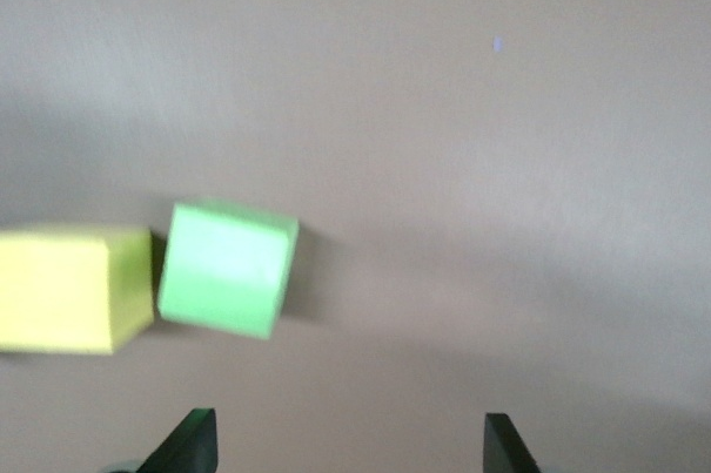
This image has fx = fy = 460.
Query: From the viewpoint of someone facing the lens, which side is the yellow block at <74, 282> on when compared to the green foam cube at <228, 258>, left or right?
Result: Right.
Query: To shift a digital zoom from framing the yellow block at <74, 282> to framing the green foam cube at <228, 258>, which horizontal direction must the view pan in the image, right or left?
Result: Right.
